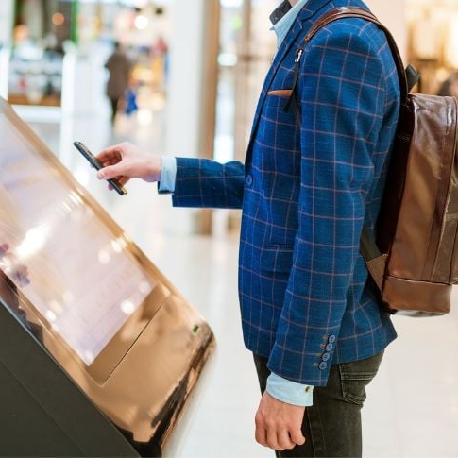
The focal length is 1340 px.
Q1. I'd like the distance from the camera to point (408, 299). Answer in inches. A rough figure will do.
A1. 87 inches

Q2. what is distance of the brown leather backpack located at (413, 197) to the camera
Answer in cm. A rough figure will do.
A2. 217 centimetres

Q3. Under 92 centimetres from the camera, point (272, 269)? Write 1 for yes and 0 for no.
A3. 0

